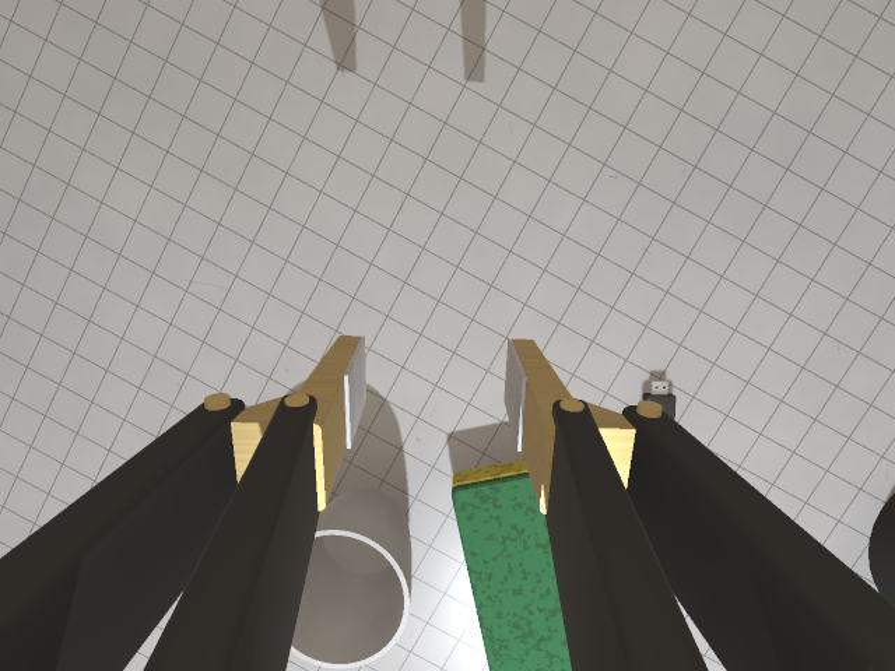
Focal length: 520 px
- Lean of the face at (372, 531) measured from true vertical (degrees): 2°
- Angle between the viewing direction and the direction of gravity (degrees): 6°
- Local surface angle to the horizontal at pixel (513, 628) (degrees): 0°
